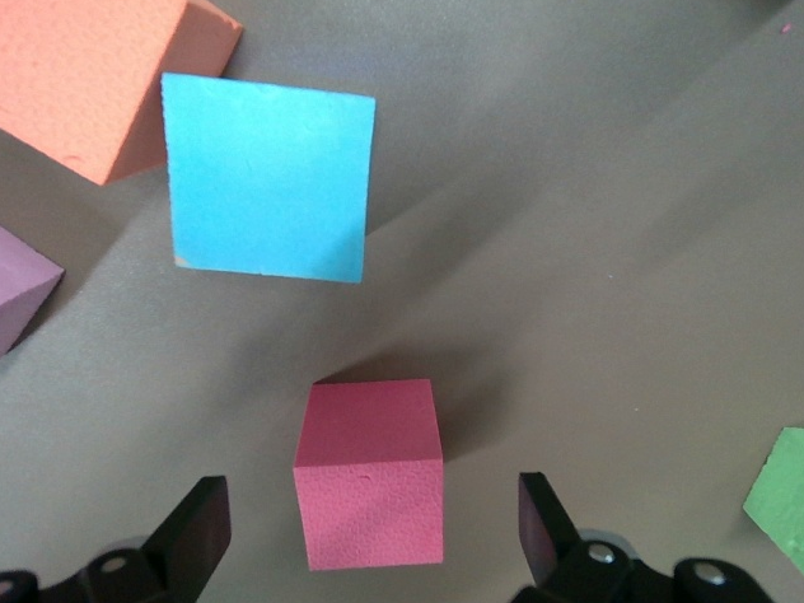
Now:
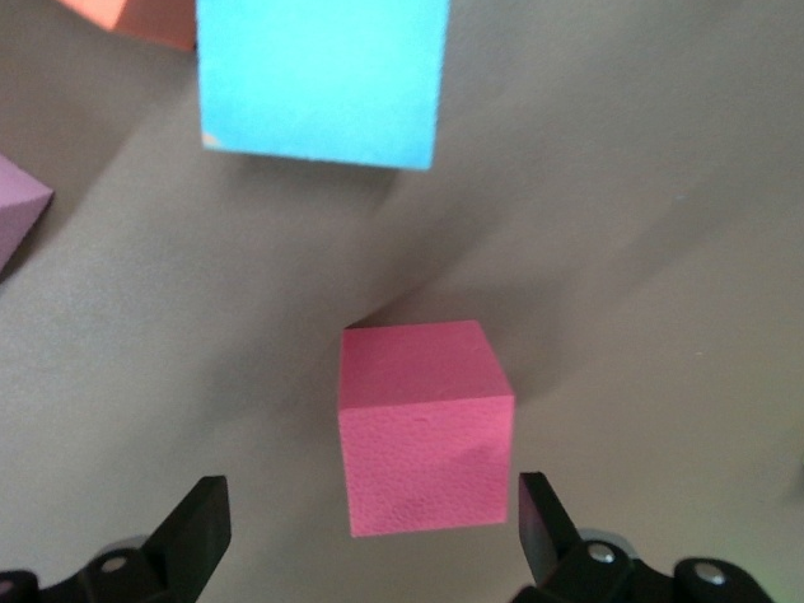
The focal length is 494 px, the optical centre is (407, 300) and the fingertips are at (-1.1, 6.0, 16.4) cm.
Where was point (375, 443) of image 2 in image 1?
[326, 495]
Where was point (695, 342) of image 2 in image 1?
[631, 400]
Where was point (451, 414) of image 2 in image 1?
[390, 473]
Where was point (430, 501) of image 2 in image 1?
[376, 543]
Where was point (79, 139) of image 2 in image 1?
[85, 228]
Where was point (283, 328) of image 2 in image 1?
[259, 383]
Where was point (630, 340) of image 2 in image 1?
[569, 397]
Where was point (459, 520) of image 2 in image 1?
[402, 559]
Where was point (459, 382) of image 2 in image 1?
[399, 444]
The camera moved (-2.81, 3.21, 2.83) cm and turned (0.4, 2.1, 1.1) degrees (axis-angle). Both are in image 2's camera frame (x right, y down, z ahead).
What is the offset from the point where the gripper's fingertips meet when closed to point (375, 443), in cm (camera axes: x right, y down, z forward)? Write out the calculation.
Same point in image 1: (326, 495)
Lens distortion: small
With the camera's turn undone = (326, 495) rotated by (-0.4, -2.1, -1.1) degrees = (311, 502)
Parallax in x = 311 − 375 = -64 px
Pixels from centre = 311 − 407 = -96 px
Depth = (focal length × move right − pixels from centre × move ahead) / parallax = (494 × (-2.81) − (-96) × 2.83) / (-64) = (-1388.14 − (-271.68)) / (-64) = -1116.46 / (-64) = 17.4 cm
Right of the camera = (x − centre x) × depth / focal length = (375 − 407) × 17.4 / 494 = -1.1 cm
Down from the camera = (y − centre y) × depth / focal length = (443 − 300) × 17.4 / 494 = 5.0 cm
From the fingertips = (right, down, depth) − fingertips = (-1.1, 5.0, 17.4) − (-1.1, 6.0, 16.4) = (0.0, -1.0, 1.0) cm
Between the fingers? maybe
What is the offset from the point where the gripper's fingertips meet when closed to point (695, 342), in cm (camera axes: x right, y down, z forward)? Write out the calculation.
Same point in image 1: (631, 400)
Lens distortion: small
With the camera's turn undone = (631, 400) rotated by (-0.4, -2.1, -1.1) degrees = (612, 398)
Parallax in x = 612 − 695 = -83 px
Pixels from centre = 612 − 407 = 205 px
Depth = (focal length × move right − pixels from centre × move ahead) / parallax = (494 × (-2.81) − 205 × 2.83) / (-83) = (-1388.14 − 580.15) / (-83) = -1968.29 / (-83) = 23.7 cm
Right of the camera ≈ 14.0 cm
Down from the camera ≈ 2.0 cm
From the fingertips = (right, down, depth) − fingertips = (14.0, 2.0, 23.7) − (-1.1, 6.0, 16.4) = (15.1, -4.0, 7.3) cm
Between the fingers? no
